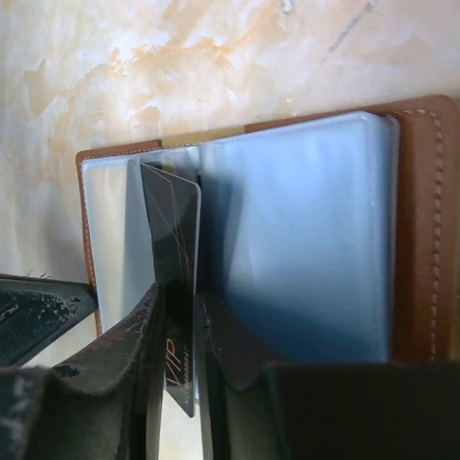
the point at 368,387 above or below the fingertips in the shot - Below.
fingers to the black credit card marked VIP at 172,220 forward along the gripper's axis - 1.1 cm.
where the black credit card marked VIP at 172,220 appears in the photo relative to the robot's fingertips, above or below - Above.
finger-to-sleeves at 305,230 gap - 5.8 cm.
